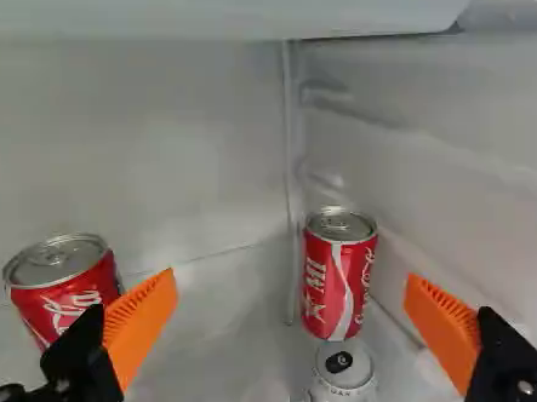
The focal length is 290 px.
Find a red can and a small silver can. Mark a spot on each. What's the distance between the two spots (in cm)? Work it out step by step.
Red can: pixel (340, 235), depth ≈ 21.1 cm
Small silver can: pixel (343, 390), depth ≈ 23.1 cm
Gap across the image ≈ 12.6 cm
Depth gap = 23.1 − 21.1 = 2.0 cm
Distance = √(gap across the image² + depth gap²) = √(12.6² + 2.0²) = 12.8 cm
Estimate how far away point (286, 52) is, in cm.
31.5
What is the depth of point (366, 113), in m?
0.242
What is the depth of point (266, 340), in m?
0.420
